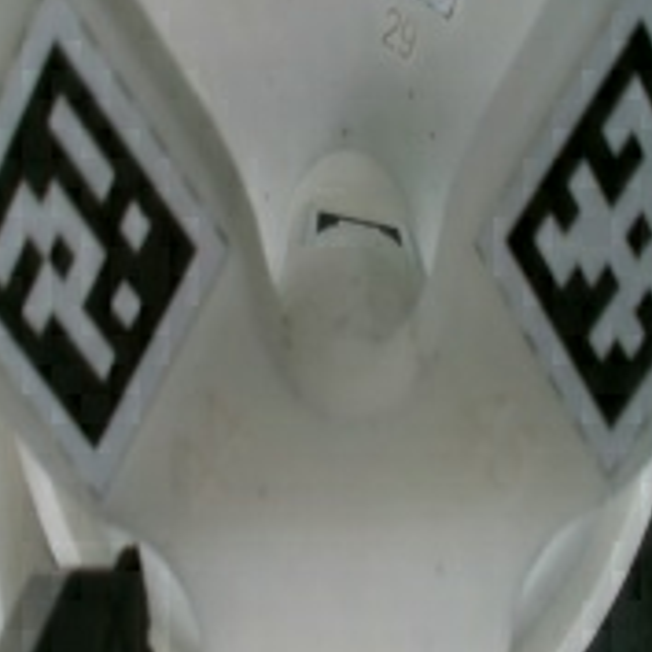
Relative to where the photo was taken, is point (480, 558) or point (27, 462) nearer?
point (480, 558)

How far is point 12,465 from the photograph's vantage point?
189 millimetres

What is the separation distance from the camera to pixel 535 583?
198mm

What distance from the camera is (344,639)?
0.076 m

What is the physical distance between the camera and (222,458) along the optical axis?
7.2 cm

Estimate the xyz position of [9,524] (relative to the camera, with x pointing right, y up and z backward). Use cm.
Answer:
(-9.9, -3.5, -18.9)

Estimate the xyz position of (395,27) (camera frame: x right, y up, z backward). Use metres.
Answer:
(0.021, 0.050, -0.170)

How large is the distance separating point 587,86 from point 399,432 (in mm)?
31

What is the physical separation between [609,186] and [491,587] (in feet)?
0.104

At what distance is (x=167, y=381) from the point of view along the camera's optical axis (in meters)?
0.071

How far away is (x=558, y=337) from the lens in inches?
2.71

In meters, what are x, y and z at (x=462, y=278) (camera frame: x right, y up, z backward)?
(0.016, 0.003, -0.068)

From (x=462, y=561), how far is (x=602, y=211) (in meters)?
0.030

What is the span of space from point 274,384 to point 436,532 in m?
0.023

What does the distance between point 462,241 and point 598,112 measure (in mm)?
17

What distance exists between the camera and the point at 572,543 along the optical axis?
0.193 metres

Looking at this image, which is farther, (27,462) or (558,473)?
(27,462)

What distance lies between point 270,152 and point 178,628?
3.82 inches

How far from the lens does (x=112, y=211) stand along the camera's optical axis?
6.7 centimetres

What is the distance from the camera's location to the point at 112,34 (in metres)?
0.064

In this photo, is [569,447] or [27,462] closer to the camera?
[569,447]
